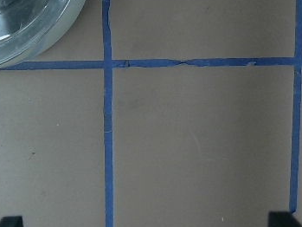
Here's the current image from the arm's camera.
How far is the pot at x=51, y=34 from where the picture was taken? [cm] 37.1
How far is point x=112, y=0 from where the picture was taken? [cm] 47.1
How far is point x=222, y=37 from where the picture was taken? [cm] 49.5
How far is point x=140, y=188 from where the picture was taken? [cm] 51.9
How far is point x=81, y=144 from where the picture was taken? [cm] 50.0
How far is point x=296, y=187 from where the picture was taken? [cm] 54.3
